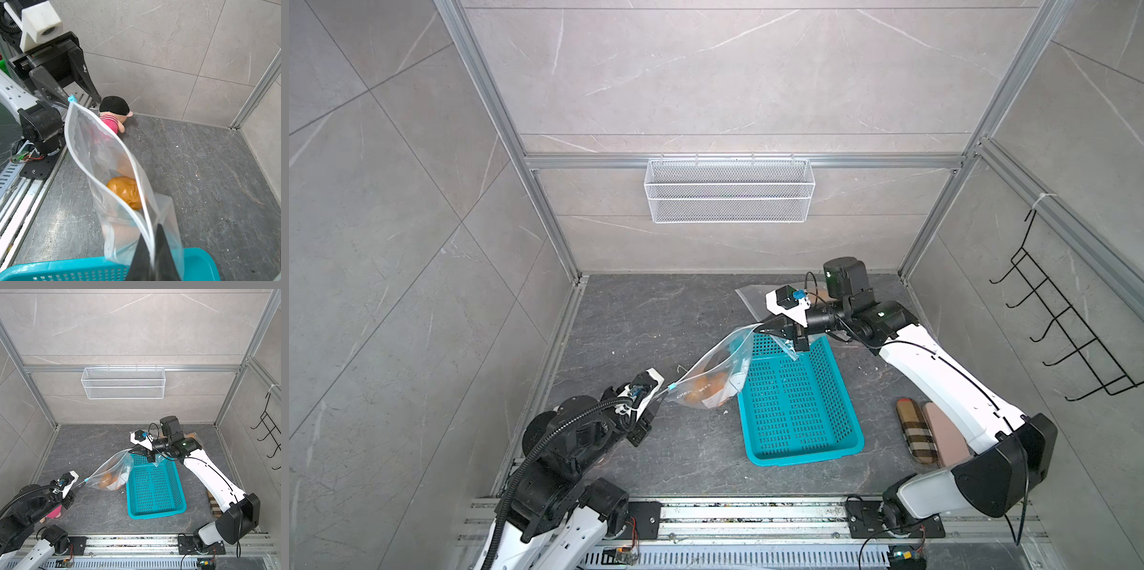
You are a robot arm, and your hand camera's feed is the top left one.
> Estimate the true distance between the teal basket at <198, 260> and point <65, 42>.
16.1 in
> What's the distance from my viewpoint to the teal basket at <198, 260>?
10.9 in
> From the camera's point of view, is point <159, 252> or point <23, 170> farther away?
point <23, 170>
> Tell me how far into the scene point <219, 116> sits, measured from the camera.
29.7 in
> What's the camera depth reading for point <101, 34>?
23.1 in
